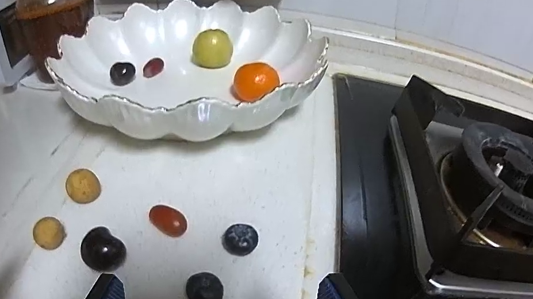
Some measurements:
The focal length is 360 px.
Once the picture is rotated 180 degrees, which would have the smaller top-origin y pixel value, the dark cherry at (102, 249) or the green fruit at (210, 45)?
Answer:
the dark cherry
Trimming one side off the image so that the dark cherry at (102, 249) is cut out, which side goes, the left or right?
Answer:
left
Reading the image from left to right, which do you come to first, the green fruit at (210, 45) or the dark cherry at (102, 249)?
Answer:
the dark cherry
